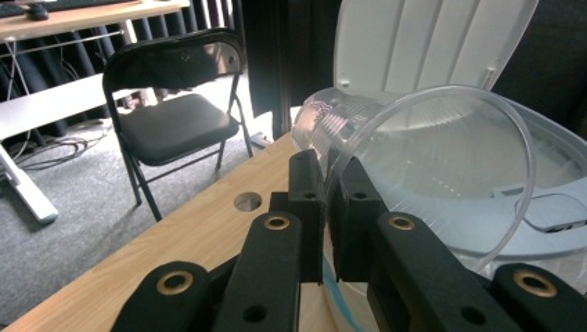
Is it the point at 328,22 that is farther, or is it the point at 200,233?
the point at 328,22

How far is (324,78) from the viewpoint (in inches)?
60.39

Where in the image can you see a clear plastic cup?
(431, 158)

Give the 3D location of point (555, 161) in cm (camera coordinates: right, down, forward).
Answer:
(21.5, -0.4, 24.2)

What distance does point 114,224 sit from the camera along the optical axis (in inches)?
48.81

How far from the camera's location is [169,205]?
4.330 ft

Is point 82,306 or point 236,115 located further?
point 236,115

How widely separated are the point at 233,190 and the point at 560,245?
469mm

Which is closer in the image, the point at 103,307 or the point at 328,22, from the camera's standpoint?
the point at 103,307

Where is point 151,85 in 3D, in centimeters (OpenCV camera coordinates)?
(-38.3, -22.1, 81.3)

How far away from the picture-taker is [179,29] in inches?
78.21

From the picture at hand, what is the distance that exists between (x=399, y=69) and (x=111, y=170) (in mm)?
1628

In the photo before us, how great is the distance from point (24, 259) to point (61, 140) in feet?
2.808

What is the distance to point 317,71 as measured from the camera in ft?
5.048

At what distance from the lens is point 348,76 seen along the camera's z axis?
24.6 centimetres

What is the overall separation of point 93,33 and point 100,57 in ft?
0.417

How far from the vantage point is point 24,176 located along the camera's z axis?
56.17 inches

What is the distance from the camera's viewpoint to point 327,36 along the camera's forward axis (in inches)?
55.56
